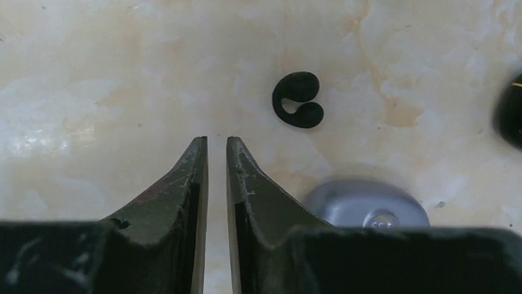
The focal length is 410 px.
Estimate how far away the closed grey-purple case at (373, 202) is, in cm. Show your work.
Actual size ≈ 5.6 cm
Edge pixels: (302, 200), (420, 204)
Size in the image = √((420 − 302)² + (204 − 200)²) = 118 px
Distance = focal length × actual size ÷ size in the image = 410 × 5.6 ÷ 118 = 19.5 cm
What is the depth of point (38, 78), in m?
0.175
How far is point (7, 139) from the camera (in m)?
0.178
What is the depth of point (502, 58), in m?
0.204
